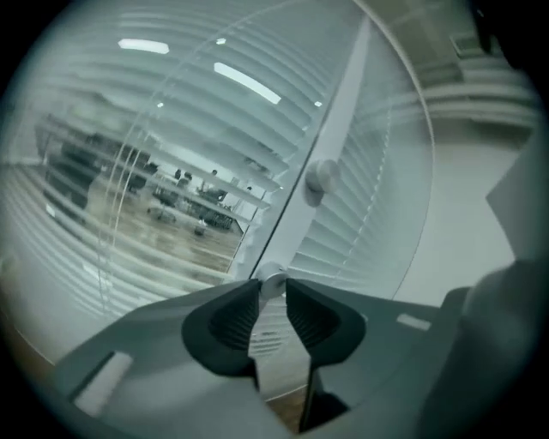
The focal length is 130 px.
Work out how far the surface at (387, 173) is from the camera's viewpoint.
about 21.7cm
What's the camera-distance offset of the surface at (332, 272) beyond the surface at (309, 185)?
about 9.4cm
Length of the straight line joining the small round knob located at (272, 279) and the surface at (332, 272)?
about 14.3cm
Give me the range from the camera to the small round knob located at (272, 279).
about 10.4cm
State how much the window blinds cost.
Can't tell from the photo
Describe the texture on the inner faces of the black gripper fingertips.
They have a row of fine parallel ridges.
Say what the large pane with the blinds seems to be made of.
Glass, it seems
